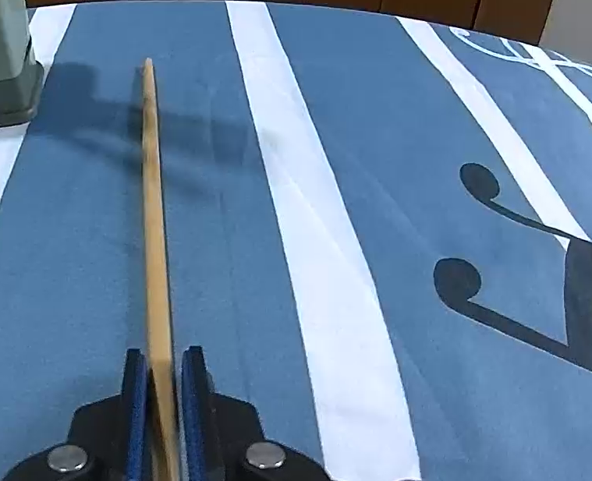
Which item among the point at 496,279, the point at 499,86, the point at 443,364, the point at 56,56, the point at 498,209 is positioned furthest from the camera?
the point at 499,86

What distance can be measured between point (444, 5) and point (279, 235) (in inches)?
61.75

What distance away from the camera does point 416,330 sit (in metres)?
0.152

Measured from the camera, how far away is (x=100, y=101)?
0.670ft

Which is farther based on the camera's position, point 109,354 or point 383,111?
point 383,111

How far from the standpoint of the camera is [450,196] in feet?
0.661

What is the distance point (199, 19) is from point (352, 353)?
0.234 meters

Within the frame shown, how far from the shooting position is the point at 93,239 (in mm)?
150

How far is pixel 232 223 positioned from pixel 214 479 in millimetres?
107

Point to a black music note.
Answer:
(584, 306)

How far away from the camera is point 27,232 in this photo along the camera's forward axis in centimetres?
14.7

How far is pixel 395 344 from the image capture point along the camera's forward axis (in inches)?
5.78

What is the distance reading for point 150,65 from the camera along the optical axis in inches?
8.89

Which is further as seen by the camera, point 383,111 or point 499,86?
point 499,86

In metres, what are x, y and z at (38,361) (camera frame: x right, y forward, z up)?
(-0.071, 0.118, -0.035)

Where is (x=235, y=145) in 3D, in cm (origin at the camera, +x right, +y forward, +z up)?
(-2.5, 19.7, 4.0)

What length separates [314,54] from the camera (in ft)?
0.879

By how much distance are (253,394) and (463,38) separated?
0.329m
